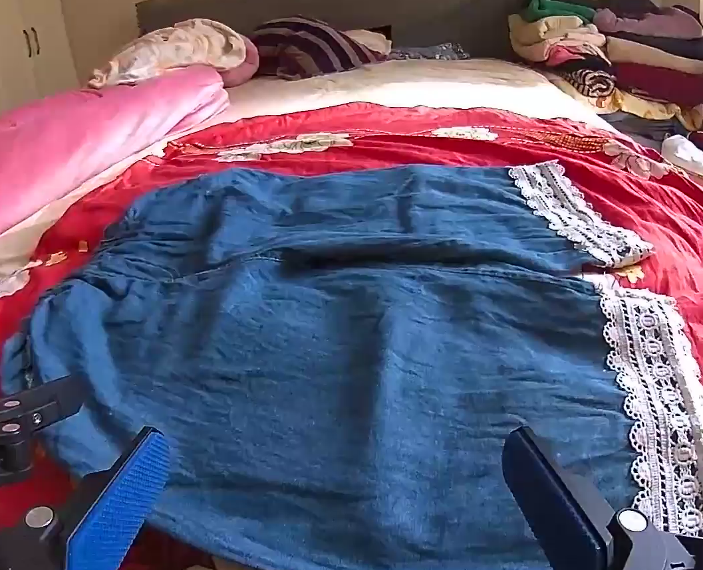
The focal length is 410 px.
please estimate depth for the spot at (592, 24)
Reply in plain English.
It's roughly 125.8 cm from the lens.
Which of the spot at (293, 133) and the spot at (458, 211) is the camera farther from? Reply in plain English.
Probably the spot at (293, 133).
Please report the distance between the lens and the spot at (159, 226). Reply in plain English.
I'd say 35.9 cm.
